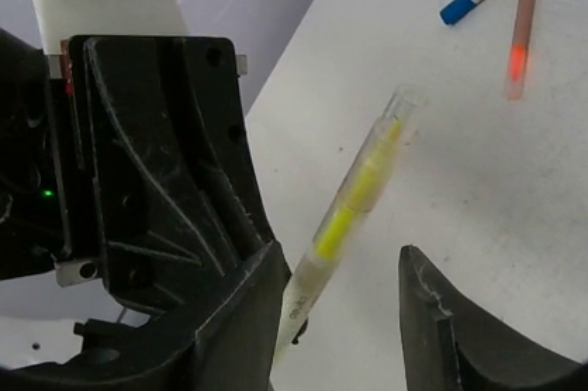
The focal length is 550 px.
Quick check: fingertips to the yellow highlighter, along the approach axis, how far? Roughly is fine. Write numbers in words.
Twelve millimetres.
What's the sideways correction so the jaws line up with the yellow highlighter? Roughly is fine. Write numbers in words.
Right nine millimetres.
